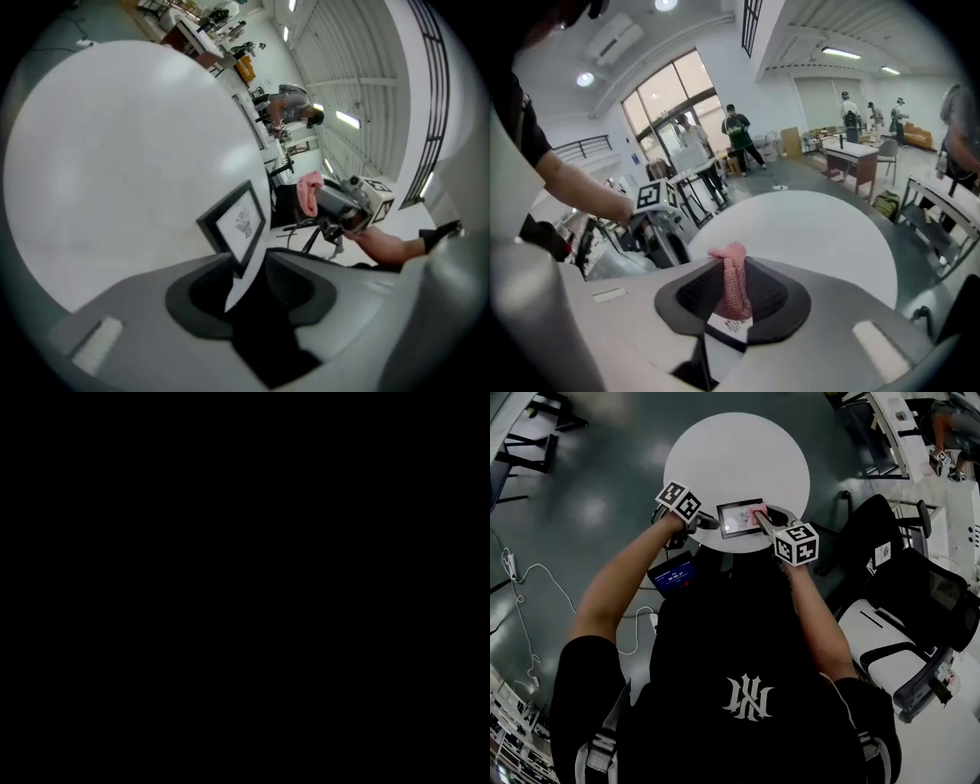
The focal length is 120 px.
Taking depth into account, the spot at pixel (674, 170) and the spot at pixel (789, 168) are 12.4 feet apart.
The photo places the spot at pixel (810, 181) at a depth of 5.3 feet.
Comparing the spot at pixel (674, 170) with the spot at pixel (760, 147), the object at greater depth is the spot at pixel (674, 170).
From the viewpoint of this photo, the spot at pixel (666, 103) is 10.1 feet away.
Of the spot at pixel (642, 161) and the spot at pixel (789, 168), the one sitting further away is the spot at pixel (642, 161).
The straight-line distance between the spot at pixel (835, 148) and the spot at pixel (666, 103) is 16.6 feet.
